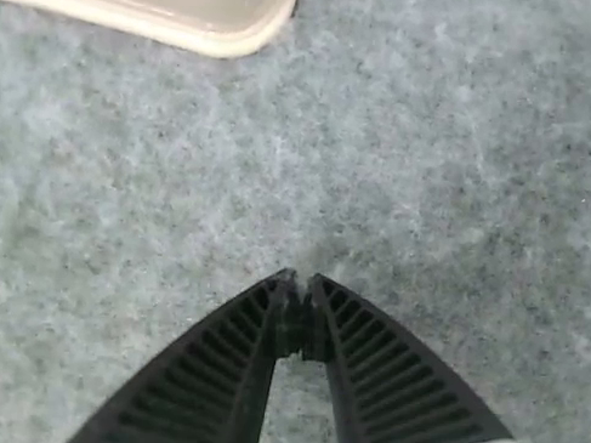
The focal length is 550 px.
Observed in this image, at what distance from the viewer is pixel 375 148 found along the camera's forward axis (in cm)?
13.7

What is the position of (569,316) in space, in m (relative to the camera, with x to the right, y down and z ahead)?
(0.070, 0.024, 0.135)

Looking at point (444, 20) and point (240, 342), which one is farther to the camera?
point (444, 20)

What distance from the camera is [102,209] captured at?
0.136 m

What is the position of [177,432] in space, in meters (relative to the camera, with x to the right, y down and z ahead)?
(-0.018, 0.032, 0.086)

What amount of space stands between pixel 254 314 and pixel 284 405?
31mm

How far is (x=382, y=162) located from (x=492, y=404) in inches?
2.61

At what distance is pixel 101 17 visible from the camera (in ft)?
0.442

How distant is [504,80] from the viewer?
0.138 m

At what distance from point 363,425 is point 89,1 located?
4.51 inches

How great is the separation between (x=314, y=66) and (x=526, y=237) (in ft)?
0.227

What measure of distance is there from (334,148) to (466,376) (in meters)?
0.066

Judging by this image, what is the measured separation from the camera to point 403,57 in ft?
0.452

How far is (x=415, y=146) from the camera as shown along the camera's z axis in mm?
137

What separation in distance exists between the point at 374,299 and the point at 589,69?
8.3 centimetres

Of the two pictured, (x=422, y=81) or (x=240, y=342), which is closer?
(x=240, y=342)

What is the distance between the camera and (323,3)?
138 mm

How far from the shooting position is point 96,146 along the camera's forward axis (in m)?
0.136

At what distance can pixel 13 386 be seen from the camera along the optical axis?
134mm

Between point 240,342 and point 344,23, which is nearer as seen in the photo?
point 240,342

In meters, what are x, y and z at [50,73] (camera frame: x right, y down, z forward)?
(-0.059, -0.036, 0.137)
